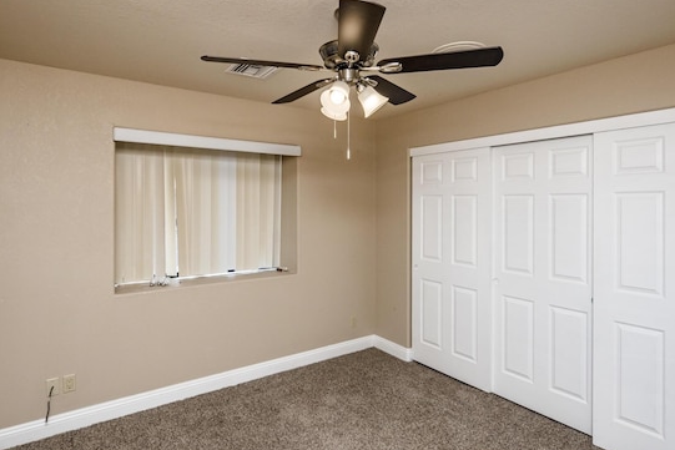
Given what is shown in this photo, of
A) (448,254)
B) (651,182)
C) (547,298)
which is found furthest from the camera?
(448,254)

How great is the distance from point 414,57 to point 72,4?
1.52 meters

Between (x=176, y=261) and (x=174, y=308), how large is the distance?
44 centimetres

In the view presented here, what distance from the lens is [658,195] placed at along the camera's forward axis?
2.38m

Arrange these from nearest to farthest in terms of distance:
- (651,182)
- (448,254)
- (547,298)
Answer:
(651,182), (547,298), (448,254)

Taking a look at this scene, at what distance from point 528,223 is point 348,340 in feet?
6.61

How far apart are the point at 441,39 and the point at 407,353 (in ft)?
9.13

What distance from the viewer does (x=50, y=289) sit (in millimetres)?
2532

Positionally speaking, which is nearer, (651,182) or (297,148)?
(651,182)

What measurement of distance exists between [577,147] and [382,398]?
7.34ft

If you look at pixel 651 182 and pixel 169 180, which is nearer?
pixel 651 182

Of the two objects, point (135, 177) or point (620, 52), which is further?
point (135, 177)

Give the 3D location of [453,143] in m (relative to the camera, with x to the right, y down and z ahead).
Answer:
(0.96, -0.67, 3.45)

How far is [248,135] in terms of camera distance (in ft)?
11.1

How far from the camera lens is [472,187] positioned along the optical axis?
11.0 ft

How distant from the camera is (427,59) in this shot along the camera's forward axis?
1570 mm

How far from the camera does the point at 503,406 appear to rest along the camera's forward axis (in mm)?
3040

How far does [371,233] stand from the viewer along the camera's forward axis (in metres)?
4.23

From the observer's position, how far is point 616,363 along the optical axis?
254 centimetres

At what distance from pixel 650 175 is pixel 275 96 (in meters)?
2.55

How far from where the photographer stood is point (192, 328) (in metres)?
3.12

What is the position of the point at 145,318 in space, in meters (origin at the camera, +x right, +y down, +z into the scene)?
(-1.41, 0.69, 2.91)

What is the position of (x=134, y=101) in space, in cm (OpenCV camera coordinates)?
(-144, -87, 283)
